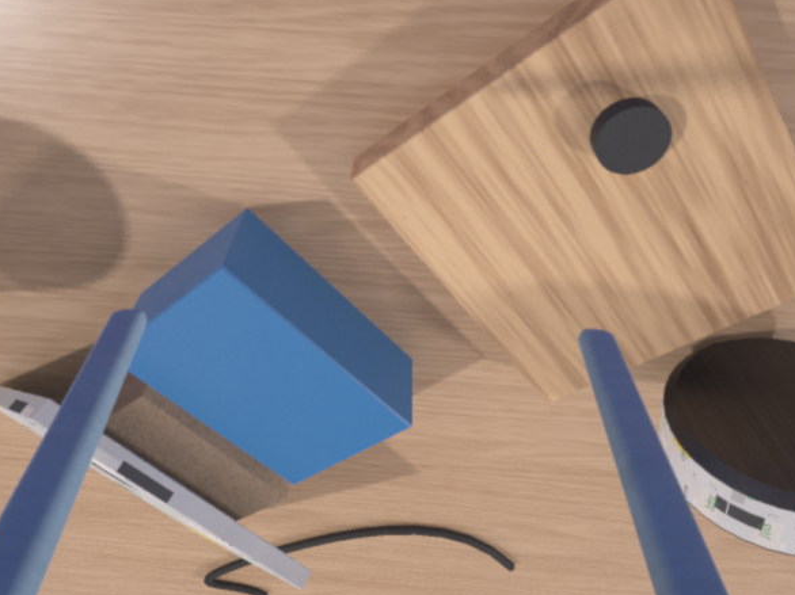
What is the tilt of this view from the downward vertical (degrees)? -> 39
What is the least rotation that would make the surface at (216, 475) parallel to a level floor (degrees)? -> 0
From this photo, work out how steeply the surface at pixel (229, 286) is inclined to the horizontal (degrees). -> 1
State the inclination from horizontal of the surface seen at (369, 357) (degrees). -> 90
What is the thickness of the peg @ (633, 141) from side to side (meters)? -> 0.023
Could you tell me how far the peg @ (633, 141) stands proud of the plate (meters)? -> 0.008
